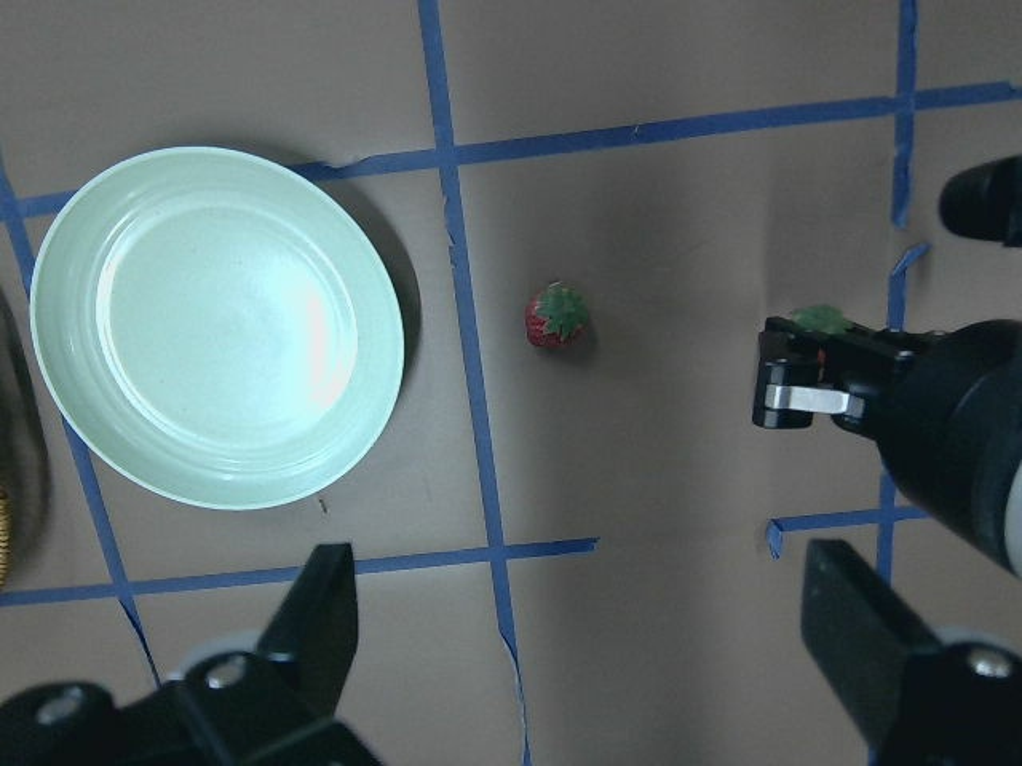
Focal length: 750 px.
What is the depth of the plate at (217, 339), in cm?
37.9
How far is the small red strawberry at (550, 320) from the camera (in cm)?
40.9
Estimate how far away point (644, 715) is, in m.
0.498
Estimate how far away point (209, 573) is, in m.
0.464
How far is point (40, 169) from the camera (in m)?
0.391
